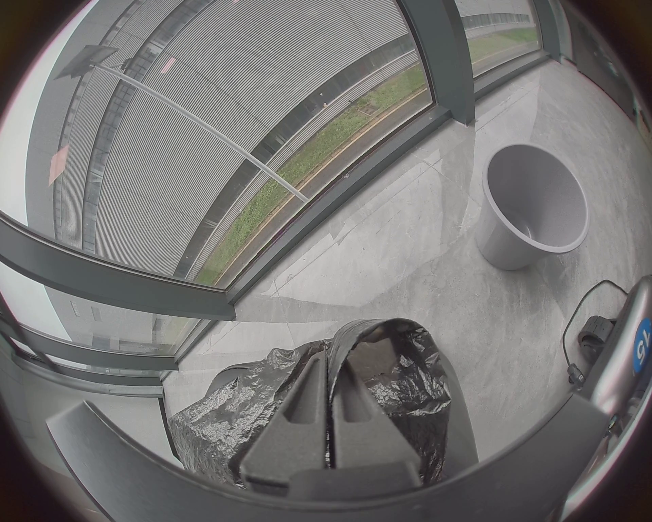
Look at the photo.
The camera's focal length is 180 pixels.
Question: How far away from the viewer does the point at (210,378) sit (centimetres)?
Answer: Looks like 93.7 cm.

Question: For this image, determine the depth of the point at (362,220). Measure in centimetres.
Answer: The camera is 62.2 cm from the point at (362,220).

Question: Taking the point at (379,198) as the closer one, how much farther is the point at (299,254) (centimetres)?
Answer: I'd say 14.5 cm.

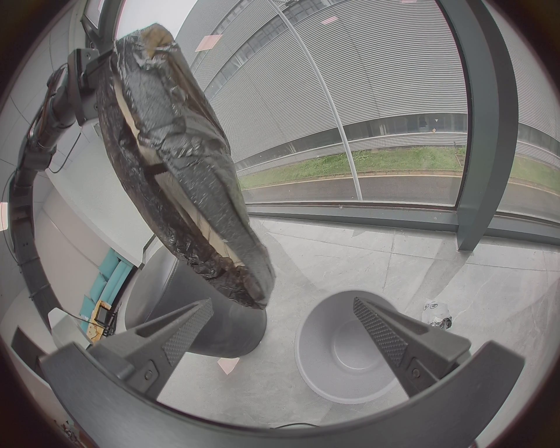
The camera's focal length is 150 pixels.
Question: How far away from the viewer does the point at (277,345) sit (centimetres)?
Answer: Looks like 47.2 cm.

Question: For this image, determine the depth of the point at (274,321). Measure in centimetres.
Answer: The camera is 54.8 cm from the point at (274,321).

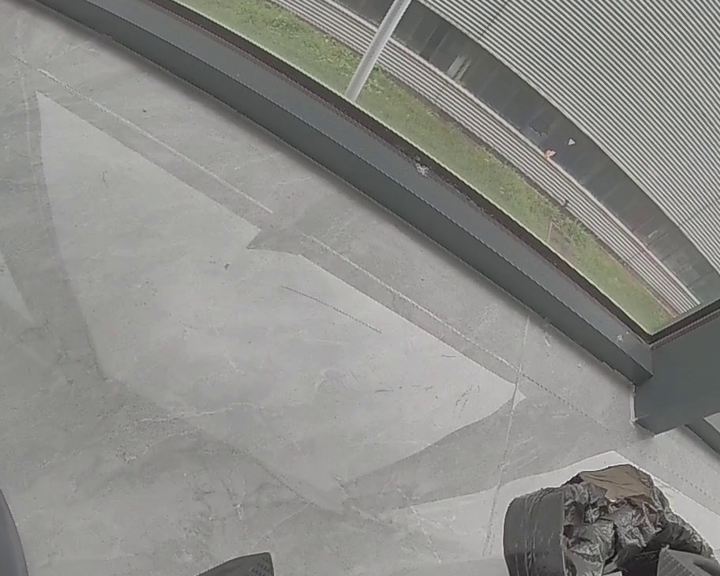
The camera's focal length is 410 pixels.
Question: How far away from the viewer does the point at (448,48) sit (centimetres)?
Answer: Looks like 47.6 cm.

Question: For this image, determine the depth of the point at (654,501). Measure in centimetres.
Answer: The camera is 15.5 cm from the point at (654,501).

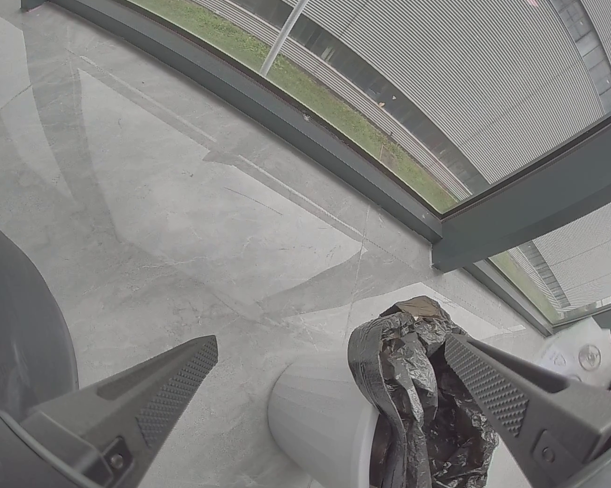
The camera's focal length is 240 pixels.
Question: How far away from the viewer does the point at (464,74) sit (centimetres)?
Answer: Looks like 35.0 cm.

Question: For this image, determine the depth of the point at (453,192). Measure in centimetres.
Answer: The camera is 60.9 cm from the point at (453,192).

